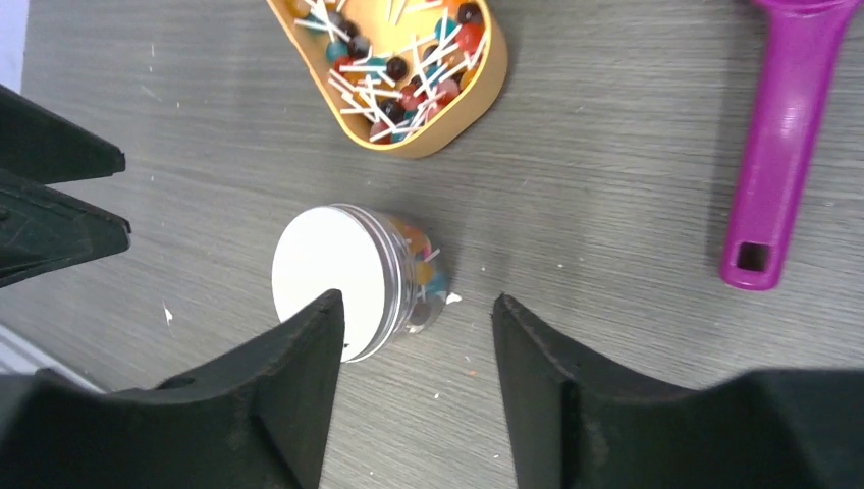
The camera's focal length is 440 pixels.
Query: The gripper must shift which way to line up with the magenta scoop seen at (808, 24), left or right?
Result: From what I can see, right.
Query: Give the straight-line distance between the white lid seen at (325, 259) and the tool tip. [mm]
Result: Around 96 millimeters, I'd say.
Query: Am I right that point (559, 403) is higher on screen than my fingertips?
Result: No.
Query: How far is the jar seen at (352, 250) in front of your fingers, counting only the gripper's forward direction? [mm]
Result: 60 millimeters more.
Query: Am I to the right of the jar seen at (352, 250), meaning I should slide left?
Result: yes
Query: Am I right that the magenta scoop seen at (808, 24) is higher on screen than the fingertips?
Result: Yes.
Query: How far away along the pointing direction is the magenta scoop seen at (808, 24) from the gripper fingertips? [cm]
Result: Roughly 8.7 centimeters ahead of the tips.
